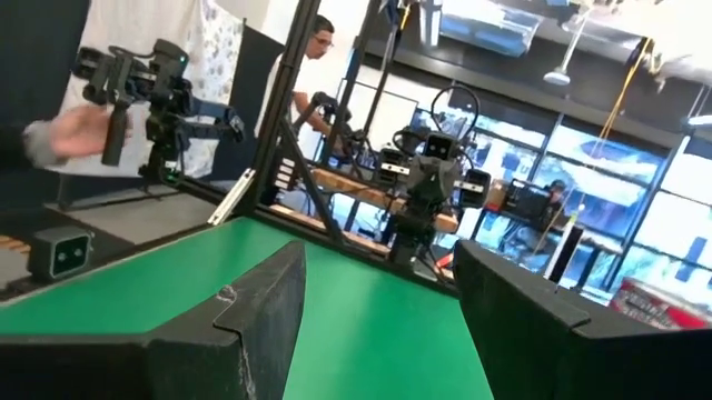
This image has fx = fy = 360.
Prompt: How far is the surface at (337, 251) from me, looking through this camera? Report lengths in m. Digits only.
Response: 0.78

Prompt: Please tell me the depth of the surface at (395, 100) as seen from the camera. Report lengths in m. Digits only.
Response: 4.26

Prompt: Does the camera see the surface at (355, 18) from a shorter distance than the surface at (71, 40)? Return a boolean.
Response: false

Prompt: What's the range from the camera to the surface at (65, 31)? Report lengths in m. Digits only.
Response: 2.21

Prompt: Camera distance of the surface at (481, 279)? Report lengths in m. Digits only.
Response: 0.09

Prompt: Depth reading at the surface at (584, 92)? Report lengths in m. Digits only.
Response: 4.01

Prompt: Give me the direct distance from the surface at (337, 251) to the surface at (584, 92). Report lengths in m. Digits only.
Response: 4.35

